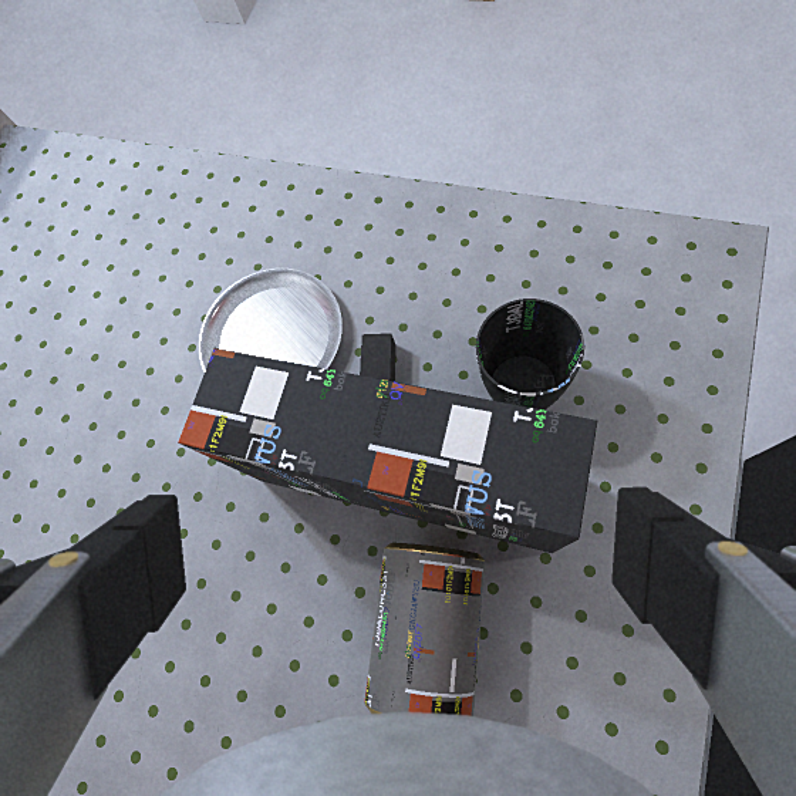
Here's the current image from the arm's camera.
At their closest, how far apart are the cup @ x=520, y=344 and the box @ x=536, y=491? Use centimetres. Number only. 2.6
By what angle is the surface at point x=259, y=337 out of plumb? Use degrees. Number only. 90
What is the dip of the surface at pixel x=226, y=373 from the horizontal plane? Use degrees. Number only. 0
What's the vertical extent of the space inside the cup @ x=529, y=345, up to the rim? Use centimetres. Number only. 8.2
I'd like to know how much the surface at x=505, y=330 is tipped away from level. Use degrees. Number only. 84
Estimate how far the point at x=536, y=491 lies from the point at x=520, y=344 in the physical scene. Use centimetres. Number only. 18.7
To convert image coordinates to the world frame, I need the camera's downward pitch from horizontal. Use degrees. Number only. 69
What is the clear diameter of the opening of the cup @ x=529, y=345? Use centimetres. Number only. 7.3
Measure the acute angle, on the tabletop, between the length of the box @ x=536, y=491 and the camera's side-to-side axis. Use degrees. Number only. 15
